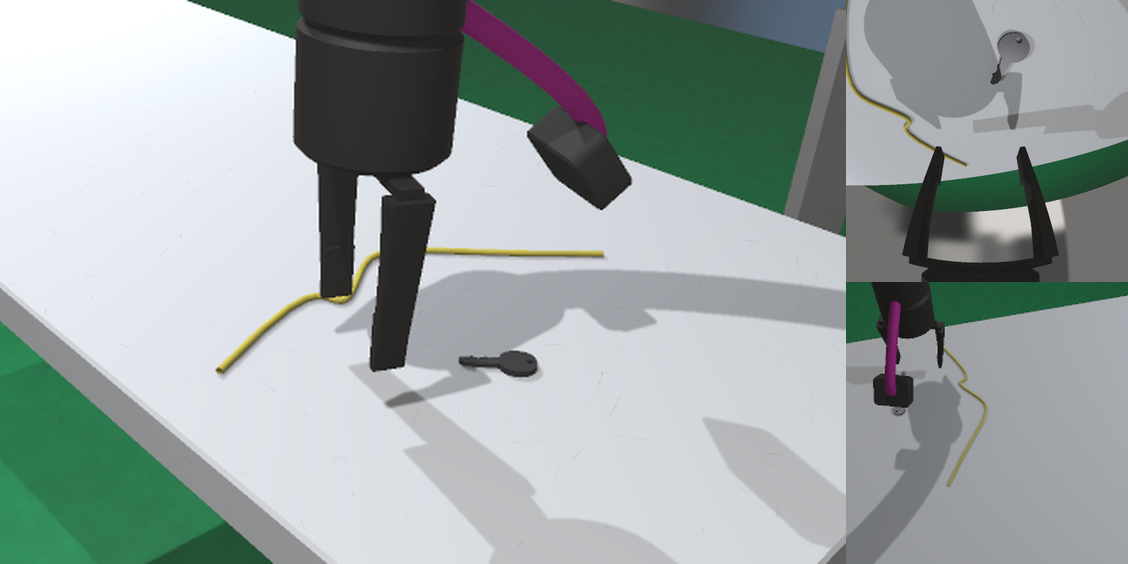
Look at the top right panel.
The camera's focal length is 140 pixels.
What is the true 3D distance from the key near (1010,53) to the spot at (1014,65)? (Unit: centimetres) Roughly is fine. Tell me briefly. Around 1 centimetre.
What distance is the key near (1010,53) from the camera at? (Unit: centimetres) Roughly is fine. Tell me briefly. Close to 8 centimetres.
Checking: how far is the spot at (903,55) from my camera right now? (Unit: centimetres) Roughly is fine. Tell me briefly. About 8 centimetres from the camera.
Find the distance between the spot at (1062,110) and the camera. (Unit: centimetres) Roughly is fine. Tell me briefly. 13 centimetres from the camera.
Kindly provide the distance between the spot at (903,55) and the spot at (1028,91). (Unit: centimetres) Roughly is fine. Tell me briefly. About 10 centimetres apart.
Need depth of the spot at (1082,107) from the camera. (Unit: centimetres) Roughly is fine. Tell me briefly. 12 centimetres from the camera.
